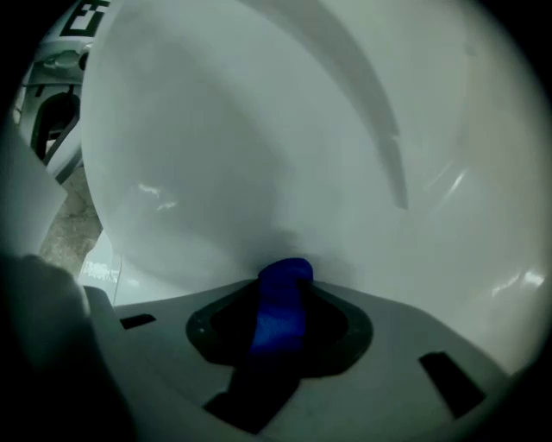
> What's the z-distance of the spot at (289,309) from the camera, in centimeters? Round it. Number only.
9
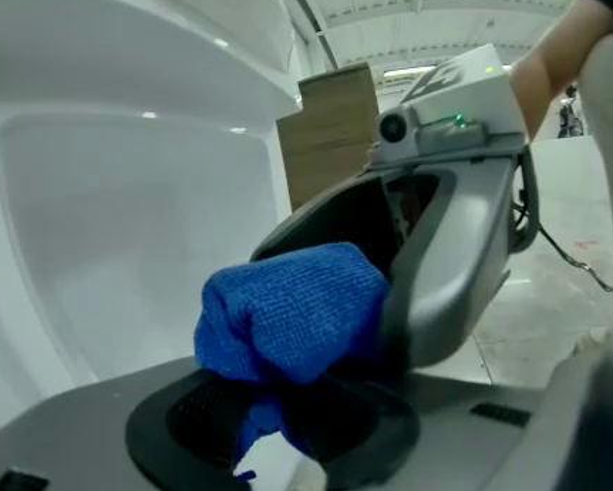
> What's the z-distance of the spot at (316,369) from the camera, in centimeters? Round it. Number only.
7
